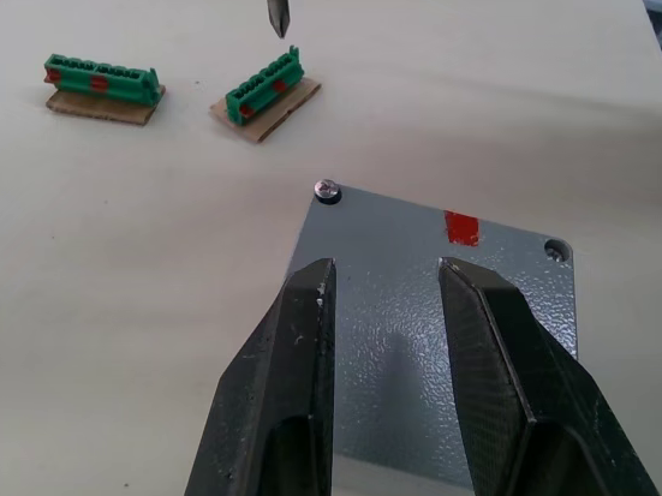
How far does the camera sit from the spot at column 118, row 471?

13.6 centimetres

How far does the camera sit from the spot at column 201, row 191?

19.3 centimetres

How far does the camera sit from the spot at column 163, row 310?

16.2 centimetres

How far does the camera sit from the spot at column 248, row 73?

23.3 centimetres

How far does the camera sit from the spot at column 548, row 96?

24.4 centimetres

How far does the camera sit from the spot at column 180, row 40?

24.0 centimetres

